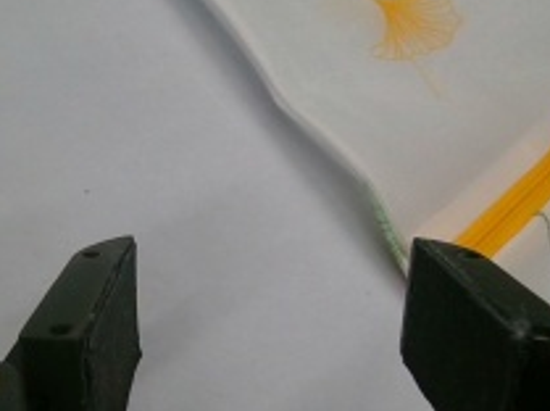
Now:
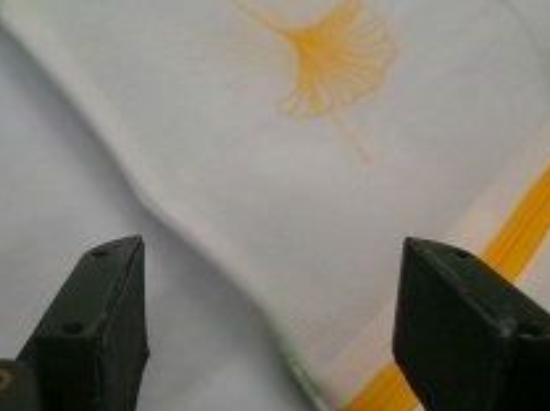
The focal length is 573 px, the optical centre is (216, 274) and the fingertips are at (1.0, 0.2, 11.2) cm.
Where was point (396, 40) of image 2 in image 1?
[459, 13]
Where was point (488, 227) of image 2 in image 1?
[530, 157]
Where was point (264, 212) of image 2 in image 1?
[364, 123]
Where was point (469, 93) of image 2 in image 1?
[517, 59]
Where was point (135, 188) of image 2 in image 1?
[271, 91]
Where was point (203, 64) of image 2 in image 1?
[316, 12]
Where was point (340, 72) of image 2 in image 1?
[417, 32]
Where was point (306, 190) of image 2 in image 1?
[394, 112]
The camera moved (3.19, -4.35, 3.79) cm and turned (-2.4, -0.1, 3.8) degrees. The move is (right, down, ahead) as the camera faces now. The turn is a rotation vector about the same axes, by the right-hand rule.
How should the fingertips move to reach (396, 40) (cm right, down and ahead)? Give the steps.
In image 1: (459, 13)
Lens distortion: small
Without the rotation = (459, 13) rotated by (2.4, 0.1, -3.8) degrees = (446, -33)
Disparity in y = -33 - 40 = -73 px
Pixels from centre = -33 - 274 = -307 px
Depth = (focal length * move down - pixels from centre * move ahead) / disparity = (573 * (-4.35) - (-307) * 3.79) / (-73) = (-2492.55 - (-1163.53)) / (-73) = -1329.02 / (-73) = 18.2 cm
Right of the camera = (x - centre x) * depth / focal length = (396 - 216) * 18.2 / 573 = 5.7 cm
Down from the camera = (y - centre y) * depth / focal length = (40 - 274) * 18.2 / 573 = -7.4 cm
From the fingertips = (right, down, depth) - fingertips = (5.7, -7.4, 18.2) - (1.0, 0.2, 11.2) = (4.7, -7.6, 7.0) cm
If I closed now, would that point be between the fingertips? no
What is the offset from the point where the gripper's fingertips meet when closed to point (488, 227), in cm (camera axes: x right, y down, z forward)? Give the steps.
In image 1: (530, 157)
Lens distortion: small
Without the rotation = (530, 157) rotated by (2.4, 0.1, -3.8) degrees = (525, 111)
Disparity in y = 111 - 227 = -116 px
Pixels from centre = 111 - 274 = -163 px
Depth = (focal length * move down - pixels from centre * move ahead) / disparity = (573 * (-4.35) - (-163) * 3.79) / (-116) = (-2492.55 - (-617.77)) / (-116) = -1874.78 / (-116) = 16.2 cm
Right of the camera = (x - centre x) * depth / focal length = (488 - 216) * 16.2 / 573 = 7.7 cm
Down from the camera = (y - centre y) * depth / focal length = (227 - 274) * 16.2 / 573 = -1.3 cm
From the fingertips = (right, down, depth) - fingertips = (7.7, -1.3, 16.2) - (1.0, 0.2, 11.2) = (6.7, -1.5, 5.0) cm
If I closed now, would that point be between the fingertips? no
